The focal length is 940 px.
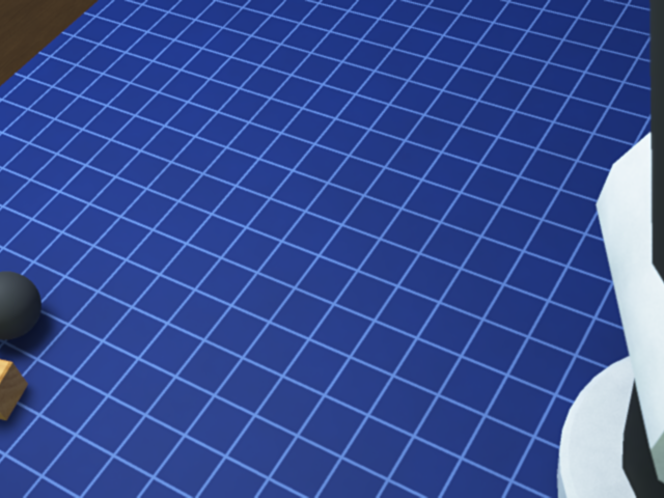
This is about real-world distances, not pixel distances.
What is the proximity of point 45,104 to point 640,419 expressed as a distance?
0.536 metres

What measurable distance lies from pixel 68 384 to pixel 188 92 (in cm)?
26.6

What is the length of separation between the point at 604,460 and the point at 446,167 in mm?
255

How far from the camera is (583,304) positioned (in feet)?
1.841

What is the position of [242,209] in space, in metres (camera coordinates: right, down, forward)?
(-0.062, -0.027, 0.651)

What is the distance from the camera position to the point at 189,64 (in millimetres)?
762

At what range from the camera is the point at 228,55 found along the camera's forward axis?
763 mm

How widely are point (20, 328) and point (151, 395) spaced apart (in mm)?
95

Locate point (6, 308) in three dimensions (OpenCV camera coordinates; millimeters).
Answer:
(-196, 36, 575)

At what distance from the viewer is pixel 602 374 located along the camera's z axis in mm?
492

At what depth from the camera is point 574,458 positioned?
0.461 m

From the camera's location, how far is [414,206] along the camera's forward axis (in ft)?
2.067

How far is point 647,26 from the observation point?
2.351ft

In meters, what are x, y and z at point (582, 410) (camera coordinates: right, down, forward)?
(0.127, 0.082, 0.477)

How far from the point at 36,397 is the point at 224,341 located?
11.7cm

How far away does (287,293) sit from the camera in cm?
59.8

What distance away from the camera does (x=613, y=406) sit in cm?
47.7
